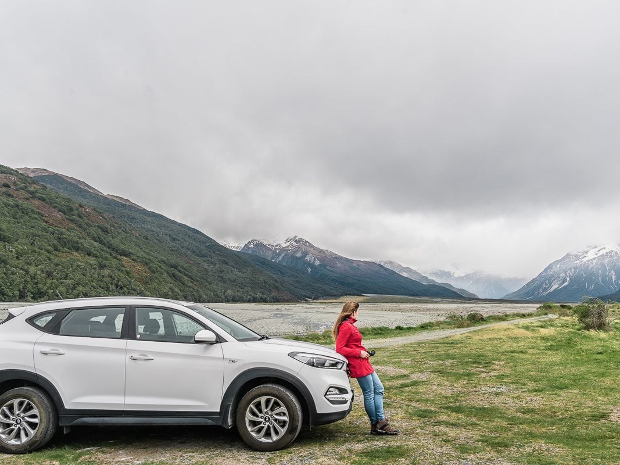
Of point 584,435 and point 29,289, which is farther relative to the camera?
point 29,289

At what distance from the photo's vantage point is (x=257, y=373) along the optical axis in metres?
5.36

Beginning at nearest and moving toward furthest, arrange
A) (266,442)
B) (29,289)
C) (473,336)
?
(266,442) < (473,336) < (29,289)

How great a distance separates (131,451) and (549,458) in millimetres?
5318

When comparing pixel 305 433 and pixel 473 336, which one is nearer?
pixel 305 433

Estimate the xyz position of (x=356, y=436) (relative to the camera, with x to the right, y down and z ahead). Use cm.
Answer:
(69, 303, 598)

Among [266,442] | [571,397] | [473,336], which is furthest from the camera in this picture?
[473,336]

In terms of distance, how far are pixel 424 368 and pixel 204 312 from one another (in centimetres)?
874

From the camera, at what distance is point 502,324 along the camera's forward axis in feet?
122

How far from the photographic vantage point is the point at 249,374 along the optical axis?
17.6 ft

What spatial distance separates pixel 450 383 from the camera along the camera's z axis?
1013 centimetres

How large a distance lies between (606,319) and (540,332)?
2.98 m

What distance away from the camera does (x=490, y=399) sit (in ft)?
27.3

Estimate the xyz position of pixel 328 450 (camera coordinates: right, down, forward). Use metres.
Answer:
(0.24, 2.88, 5.30)

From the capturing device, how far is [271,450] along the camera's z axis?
529 centimetres

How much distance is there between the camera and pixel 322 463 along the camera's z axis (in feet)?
15.8

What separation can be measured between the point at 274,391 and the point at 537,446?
355 centimetres

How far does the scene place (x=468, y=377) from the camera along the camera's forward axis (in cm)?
1080

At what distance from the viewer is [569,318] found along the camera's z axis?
33701 millimetres

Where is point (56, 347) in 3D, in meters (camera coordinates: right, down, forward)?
(-3.50, 1.58, 5.51)

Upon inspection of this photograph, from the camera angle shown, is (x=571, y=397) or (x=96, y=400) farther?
(x=571, y=397)

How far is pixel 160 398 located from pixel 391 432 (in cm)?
332

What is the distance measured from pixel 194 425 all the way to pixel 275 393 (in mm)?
1529
